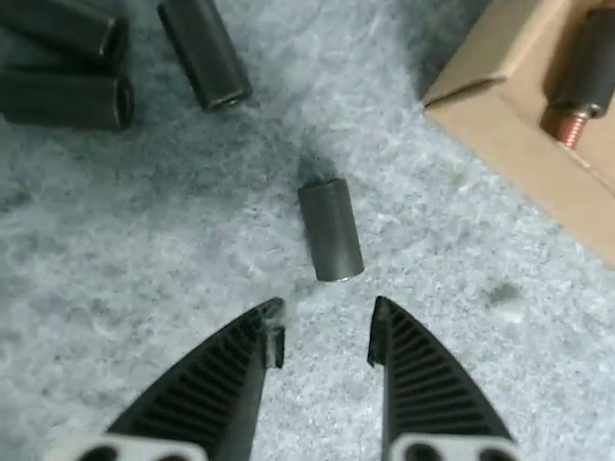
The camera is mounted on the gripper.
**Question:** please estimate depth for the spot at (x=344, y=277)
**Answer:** 15.1 centimeters.

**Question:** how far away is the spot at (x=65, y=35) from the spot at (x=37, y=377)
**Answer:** 11.3 centimeters.

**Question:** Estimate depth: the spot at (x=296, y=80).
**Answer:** 15.4 centimeters.

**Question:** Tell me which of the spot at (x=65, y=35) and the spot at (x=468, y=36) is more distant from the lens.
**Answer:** The spot at (x=468, y=36).

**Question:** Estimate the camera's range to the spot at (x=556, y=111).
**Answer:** 16.8 centimeters.

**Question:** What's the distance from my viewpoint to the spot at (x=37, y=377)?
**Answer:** 15.0 centimeters.

